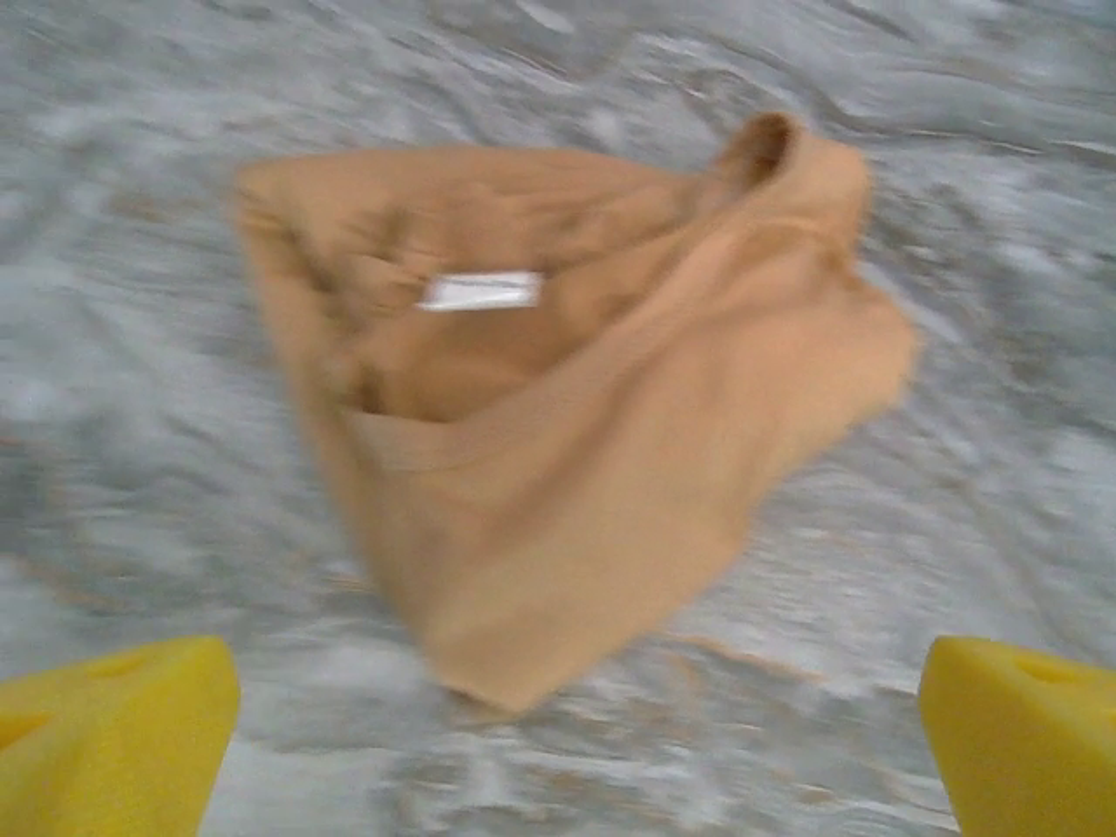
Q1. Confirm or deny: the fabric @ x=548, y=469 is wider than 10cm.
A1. Yep.

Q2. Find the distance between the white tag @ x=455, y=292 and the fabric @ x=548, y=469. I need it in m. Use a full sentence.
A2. Measured in 3D, the distance from the white tag @ x=455, y=292 to the fabric @ x=548, y=469 is 0.053m.

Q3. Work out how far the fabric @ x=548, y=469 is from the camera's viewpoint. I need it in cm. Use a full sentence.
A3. The fabric @ x=548, y=469 is at a depth of 17.2cm.

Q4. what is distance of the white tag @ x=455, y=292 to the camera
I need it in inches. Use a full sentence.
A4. The camera is separated from the white tag @ x=455, y=292 by 7.1in.

